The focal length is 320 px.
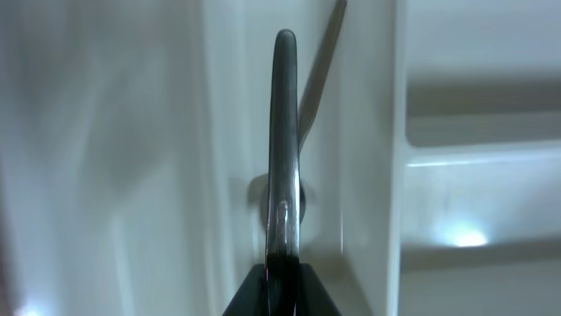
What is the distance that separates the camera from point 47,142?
0.583 ft

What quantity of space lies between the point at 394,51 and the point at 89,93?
0.512 feet

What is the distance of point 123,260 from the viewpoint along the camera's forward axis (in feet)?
0.628

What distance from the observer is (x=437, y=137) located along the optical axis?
0.194 meters

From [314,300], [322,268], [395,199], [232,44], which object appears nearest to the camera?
[314,300]

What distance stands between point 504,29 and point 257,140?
0.159 meters

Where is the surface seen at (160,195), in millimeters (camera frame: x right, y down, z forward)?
(-69, 22, 187)

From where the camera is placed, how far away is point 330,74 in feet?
0.595

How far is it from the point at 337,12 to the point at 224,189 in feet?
0.382

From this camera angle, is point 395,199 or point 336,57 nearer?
point 395,199

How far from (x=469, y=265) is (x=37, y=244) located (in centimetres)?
26.9

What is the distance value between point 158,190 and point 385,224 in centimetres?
12.6

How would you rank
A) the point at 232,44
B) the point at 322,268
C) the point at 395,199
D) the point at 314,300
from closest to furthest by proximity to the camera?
the point at 314,300 → the point at 395,199 → the point at 232,44 → the point at 322,268

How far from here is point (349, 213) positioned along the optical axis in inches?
7.47

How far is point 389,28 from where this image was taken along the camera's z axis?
14.4 cm

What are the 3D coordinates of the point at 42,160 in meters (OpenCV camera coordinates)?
(-0.132, 0.002, 0.179)

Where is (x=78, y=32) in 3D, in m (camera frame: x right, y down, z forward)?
(-0.105, -0.065, 0.169)

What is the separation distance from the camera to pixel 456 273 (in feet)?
0.676

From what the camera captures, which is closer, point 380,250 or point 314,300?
point 314,300

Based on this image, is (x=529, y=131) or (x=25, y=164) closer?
(x=25, y=164)

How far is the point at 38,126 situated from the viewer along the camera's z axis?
176mm

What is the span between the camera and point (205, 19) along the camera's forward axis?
173 mm

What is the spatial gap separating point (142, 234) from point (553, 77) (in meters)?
0.266
